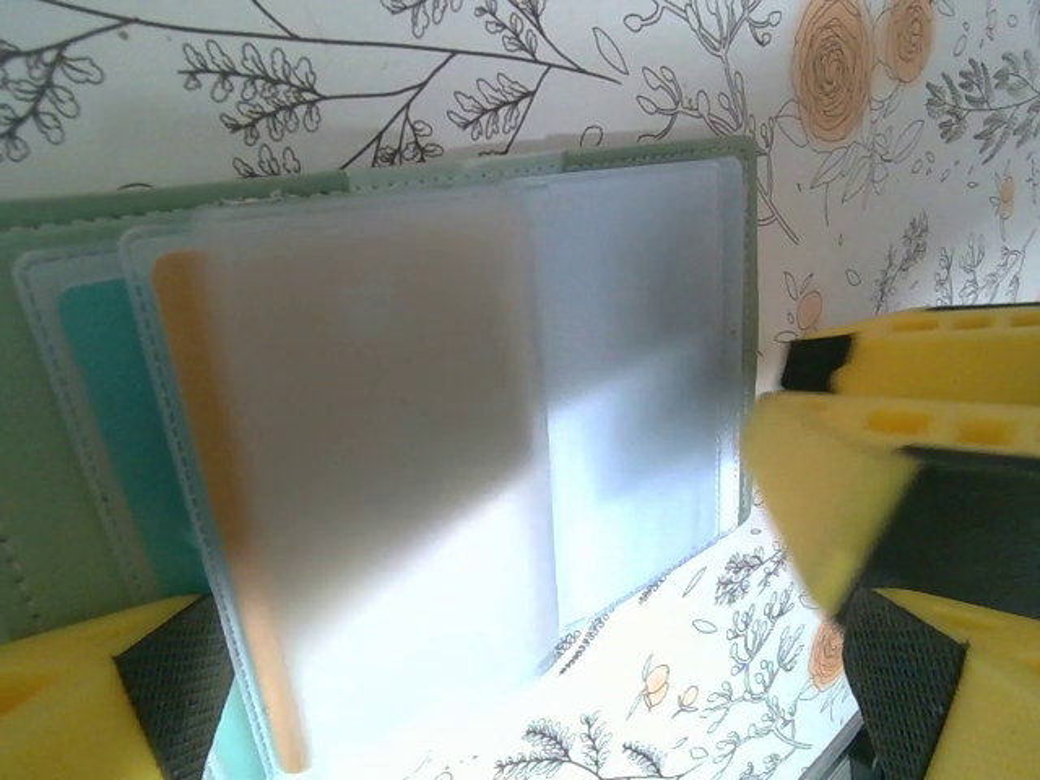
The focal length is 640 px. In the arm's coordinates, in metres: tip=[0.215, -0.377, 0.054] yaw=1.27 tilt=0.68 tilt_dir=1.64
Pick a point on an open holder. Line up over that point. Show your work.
Open holder: at (25, 488)
Going straight down, the gripper lands at: (449, 557)
Error right in the picture ~ -0.058 m
Error up in the picture ~ 0.024 m
Picture right, in the arm's axes = (cos(yaw), sin(yaw)) = (cos(1.27), sin(1.27)) = (0.296, 0.955)
Picture up, in the arm's axes = (-sin(yaw), cos(yaw)) = (-0.955, 0.296)
Move = error right * picture right + error up * picture up = -0.058 * (0.296, 0.955) + 0.024 * (-0.955, 0.296) = (-0.040, -0.048) m
Goal = tip + move = (0.215, -0.377) + (-0.040, -0.048) = (0.175, -0.425) m
Distance to move = sqrt((-0.040)**2 + (-0.048)**2) = 0.062 m
Lined up already (within 0.02 m)? 0.062 >= 0.02, so no
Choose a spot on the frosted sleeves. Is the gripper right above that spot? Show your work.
Frosted sleeves: at (374, 455)
Going straight down, the gripper lands at: (449, 557)
Error right in the picture ~ -0.013 m
Error up in the picture ~ 0.022 m
Picture right, in the arm's axes = (cos(yaw), sin(yaw)) = (cos(1.27), sin(1.27)) = (0.296, 0.955)
Picture up, in the arm's axes = (-sin(yaw), cos(yaw)) = (-0.955, 0.296)
Move = error right * picture right + error up * picture up = -0.013 * (0.296, 0.955) + 0.022 * (-0.955, 0.296) = (-0.025, -0.006) m
Goal = tip + move = (0.215, -0.377) + (-0.025, -0.006) = (0.190, -0.383) m
Distance to move = sqrt((-0.025)**2 + (-0.006)**2) = 0.026 m
Lined up (within 0.02 m)? 0.026 >= 0.02, so no
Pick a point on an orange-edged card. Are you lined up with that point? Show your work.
Orange-edged card: at (225, 472)
Going straight down, the gripper lands at: (449, 557)
Error right in the picture ~ -0.035 m
Error up in the picture ~ 0.024 m
Picture right, in the arm's axes = (cos(yaw), sin(yaw)) = (cos(1.27), sin(1.27)) = (0.296, 0.955)
Picture up, in the arm's axes = (-sin(yaw), cos(yaw)) = (-0.955, 0.296)
Move = error right * picture right + error up * picture up = -0.035 * (0.296, 0.955) + 0.024 * (-0.955, 0.296) = (-0.033, -0.026) m
Goal = tip + move = (0.215, -0.377) + (-0.033, -0.026) = (0.182, -0.403) m
Distance to move = sqrt((-0.033)**2 + (-0.026)**2) = 0.042 m
Lined up (within 0.02 m)? 0.042 >= 0.02, so no
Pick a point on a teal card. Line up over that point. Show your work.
Teal card: at (90, 390)
Going straight down, the gripper lands at: (449, 557)
Error right in the picture ~ -0.049 m
Error up in the picture ~ 0.036 m
Picture right, in the arm's axes = (cos(yaw), sin(yaw)) = (cos(1.27), sin(1.27)) = (0.296, 0.955)
Picture up, in the arm's axes = (-sin(yaw), cos(yaw)) = (-0.955, 0.296)
Move = error right * picture right + error up * picture up = -0.049 * (0.296, 0.955) + 0.036 * (-0.955, 0.296) = (-0.049, -0.036) m
Goal = tip + move = (0.215, -0.377) + (-0.049, -0.036) = (0.166, -0.413) m
Distance to move = sqrt((-0.049)**2 + (-0.036)**2) = 0.061 m
Lined up already (within 0.02 m)? 0.061 >= 0.02, so no
